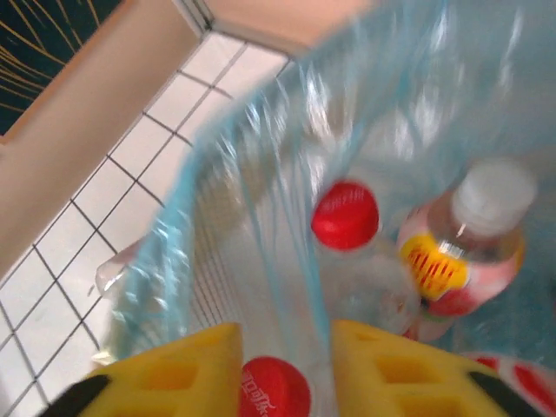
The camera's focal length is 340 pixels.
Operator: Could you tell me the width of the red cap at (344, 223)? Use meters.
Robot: 0.031 meters
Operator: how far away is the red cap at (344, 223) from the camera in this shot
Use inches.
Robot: 5.7 inches
